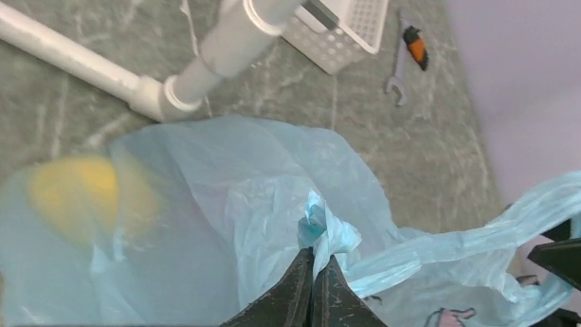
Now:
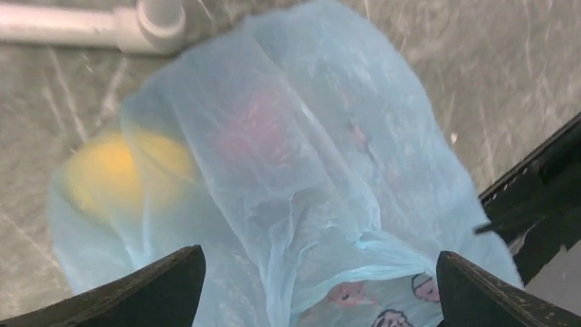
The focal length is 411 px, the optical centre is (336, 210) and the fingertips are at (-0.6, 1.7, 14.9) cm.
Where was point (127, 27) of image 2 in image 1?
[147, 91]
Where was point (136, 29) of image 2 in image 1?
[153, 96]
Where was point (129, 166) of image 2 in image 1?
[112, 187]
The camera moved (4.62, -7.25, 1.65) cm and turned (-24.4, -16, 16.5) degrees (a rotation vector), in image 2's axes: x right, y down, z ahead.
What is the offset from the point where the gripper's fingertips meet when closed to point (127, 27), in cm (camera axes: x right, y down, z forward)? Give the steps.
Match in image 1: (147, 91)
Lens distortion: small
Without the rotation = (147, 91) rotated by (24.4, 16, -16.5) degrees = (195, -57)
Shift in y = -57 - 27 = -84 px
Pixels from centre = -57 - 210 = -267 px
Depth = (focal length × move down - pixels from centre × move ahead) / shift = (411 × (-7.25) - (-267) × 1.65) / (-84) = (-2979.75 - (-440.55)) / (-84) = -2539.2 / (-84) = 30.2 cm
Right of the camera ≈ -15.6 cm
Down from the camera ≈ -13.6 cm
Offset = (right, down, depth) - fingertips = (-15.6, -13.6, 30.2) - (-0.6, 1.7, 14.9) = (-15.0, -15.3, 15.3) cm
Between the fingers? no
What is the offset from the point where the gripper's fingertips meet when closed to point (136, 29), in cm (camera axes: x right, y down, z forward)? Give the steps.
Match in image 1: (153, 96)
Lens distortion: small
Without the rotation = (153, 96) rotated by (24.4, 16, -16.5) degrees = (203, -53)
Shift in y = -53 - 29 = -82 px
Pixels from centre = -53 - 210 = -263 px
Depth = (focal length × move down - pixels from centre × move ahead) / shift = (411 × (-7.25) - (-263) × 1.65) / (-82) = (-2979.75 - (-433.95)) / (-82) = -2545.8 / (-82) = 31.0 cm
Right of the camera ≈ -15.4 cm
Down from the camera ≈ -13.8 cm
Offset = (right, down, depth) - fingertips = (-15.4, -13.8, 31.0) - (-0.6, 1.7, 14.9) = (-14.8, -15.5, 16.1) cm
Between the fingers? no
